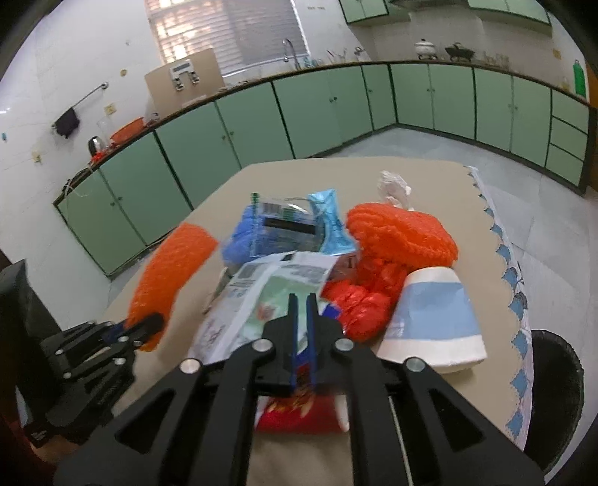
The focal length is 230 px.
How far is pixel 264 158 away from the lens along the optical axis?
5.210ft

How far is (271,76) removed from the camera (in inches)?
51.03

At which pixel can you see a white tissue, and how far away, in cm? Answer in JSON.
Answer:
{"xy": [392, 184], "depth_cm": 25.9}

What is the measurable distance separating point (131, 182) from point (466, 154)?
245.4 centimetres

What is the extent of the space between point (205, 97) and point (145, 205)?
2.865ft

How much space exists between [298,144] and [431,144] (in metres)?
1.163

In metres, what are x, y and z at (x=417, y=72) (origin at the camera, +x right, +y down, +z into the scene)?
(1.103, -1.615, 1.483)

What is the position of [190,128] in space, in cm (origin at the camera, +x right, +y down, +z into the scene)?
(-70.7, -74.6, 120.8)

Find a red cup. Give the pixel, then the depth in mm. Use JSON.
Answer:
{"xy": [299, 411], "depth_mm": 115}

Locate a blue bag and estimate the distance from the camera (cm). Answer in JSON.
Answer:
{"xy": [239, 236], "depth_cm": 26.6}

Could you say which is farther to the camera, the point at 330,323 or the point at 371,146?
the point at 371,146

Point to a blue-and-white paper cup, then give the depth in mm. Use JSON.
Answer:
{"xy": [433, 317], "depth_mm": 137}

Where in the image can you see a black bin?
(556, 392)

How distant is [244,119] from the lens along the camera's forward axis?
53.78 inches

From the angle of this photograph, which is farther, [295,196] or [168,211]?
[168,211]

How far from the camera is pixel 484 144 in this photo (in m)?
1.368

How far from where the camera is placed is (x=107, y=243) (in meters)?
1.193

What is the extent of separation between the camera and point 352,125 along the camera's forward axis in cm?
182.4

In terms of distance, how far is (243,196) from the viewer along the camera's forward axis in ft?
1.485

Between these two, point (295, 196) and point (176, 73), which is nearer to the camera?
point (295, 196)

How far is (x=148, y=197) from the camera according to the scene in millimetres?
1256

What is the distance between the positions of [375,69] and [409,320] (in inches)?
94.19

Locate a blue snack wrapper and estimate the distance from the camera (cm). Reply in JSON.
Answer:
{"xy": [295, 224], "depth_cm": 23.5}
